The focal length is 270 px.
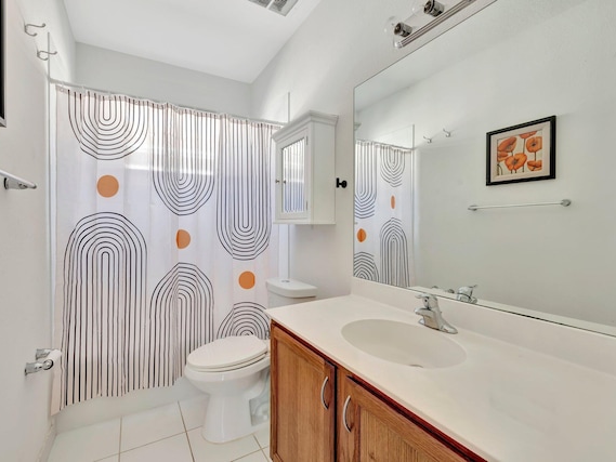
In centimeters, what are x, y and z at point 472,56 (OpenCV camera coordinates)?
(58, -62, 100)

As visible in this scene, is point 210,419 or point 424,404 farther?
point 210,419

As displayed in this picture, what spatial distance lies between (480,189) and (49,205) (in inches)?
78.8

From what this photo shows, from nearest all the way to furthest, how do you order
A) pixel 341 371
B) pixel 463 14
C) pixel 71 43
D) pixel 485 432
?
pixel 485 432, pixel 341 371, pixel 463 14, pixel 71 43

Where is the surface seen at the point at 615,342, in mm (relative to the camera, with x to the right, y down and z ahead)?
(746, 272, 703)

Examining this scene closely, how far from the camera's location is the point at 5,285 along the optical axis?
0.85m

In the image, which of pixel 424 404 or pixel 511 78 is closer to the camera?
pixel 424 404

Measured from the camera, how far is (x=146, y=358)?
160cm

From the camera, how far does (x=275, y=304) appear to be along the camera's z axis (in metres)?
1.81

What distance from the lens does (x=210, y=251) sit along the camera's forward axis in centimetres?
178

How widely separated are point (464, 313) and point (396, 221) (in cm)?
49

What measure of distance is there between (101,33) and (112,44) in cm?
12

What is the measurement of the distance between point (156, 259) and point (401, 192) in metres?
1.45

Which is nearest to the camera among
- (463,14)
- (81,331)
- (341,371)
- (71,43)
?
(341,371)

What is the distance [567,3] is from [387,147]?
68 centimetres

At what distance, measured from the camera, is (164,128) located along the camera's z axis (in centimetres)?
162

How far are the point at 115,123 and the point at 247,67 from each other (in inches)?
50.2

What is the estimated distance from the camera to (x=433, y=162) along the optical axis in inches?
45.1

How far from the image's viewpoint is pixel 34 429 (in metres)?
1.11

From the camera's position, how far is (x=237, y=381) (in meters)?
1.46

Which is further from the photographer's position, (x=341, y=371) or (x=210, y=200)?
(x=210, y=200)

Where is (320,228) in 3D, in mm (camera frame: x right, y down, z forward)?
(74, -13, 1706)

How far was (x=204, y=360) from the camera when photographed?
4.78 feet
